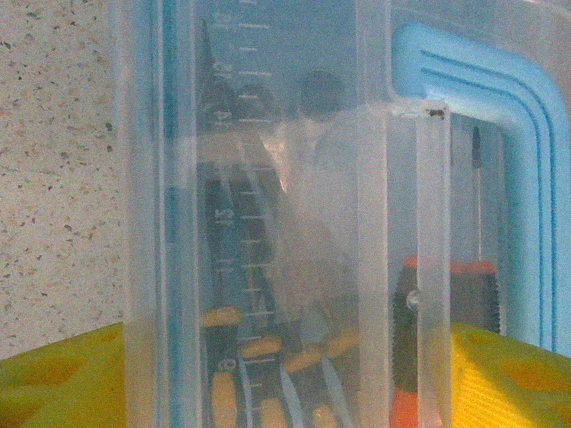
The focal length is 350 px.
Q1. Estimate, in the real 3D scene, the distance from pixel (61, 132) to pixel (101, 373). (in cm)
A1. 15.2 cm

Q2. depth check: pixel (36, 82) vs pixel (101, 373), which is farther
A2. pixel (36, 82)

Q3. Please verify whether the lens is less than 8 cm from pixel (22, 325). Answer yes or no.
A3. no

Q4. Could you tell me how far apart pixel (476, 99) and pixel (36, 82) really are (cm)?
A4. 19.9 cm

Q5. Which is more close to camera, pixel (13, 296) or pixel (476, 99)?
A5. pixel (476, 99)

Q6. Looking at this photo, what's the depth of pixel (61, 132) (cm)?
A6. 17.7 cm

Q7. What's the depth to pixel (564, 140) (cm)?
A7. 9.2 cm

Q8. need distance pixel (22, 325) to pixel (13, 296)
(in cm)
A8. 1.5 cm

